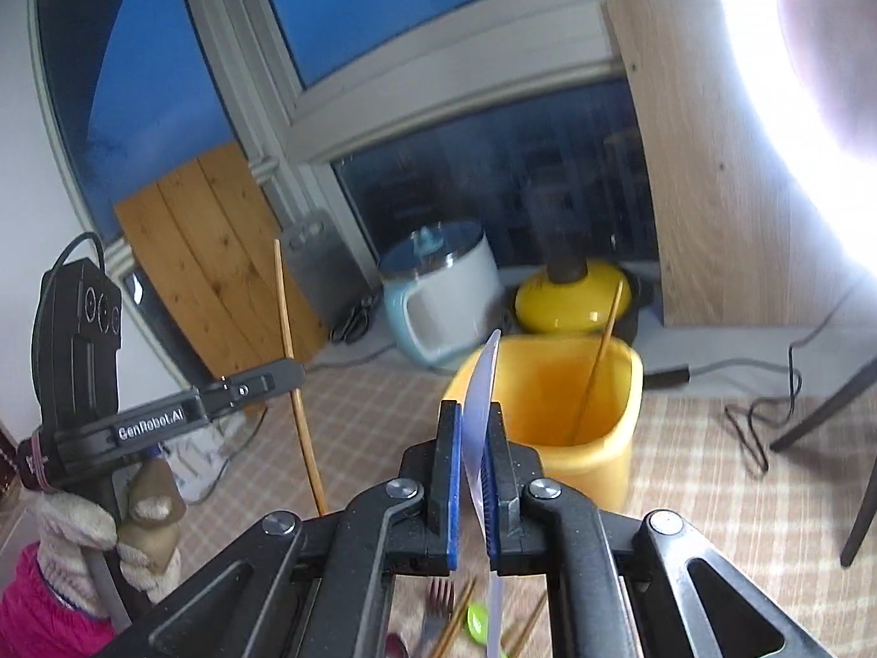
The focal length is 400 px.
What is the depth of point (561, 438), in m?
0.36
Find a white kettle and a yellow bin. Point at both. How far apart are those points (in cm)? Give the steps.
White kettle: pixel (443, 288), depth ≈ 52.4 cm
Yellow bin: pixel (539, 372), depth ≈ 33.5 cm
Gap in the image plane ≈ 12.3 cm
Depth gap = 52.4 - 33.5 = 18.9 cm
Distance = sqrt(gap in the image plane^2 + depth gap^2) = sqrt(12.3^2 + 18.9^2) = 22.5 cm
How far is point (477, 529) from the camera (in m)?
0.34
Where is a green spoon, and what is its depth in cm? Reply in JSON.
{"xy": [475, 612], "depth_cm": 25.4}
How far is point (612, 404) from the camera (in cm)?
29.8
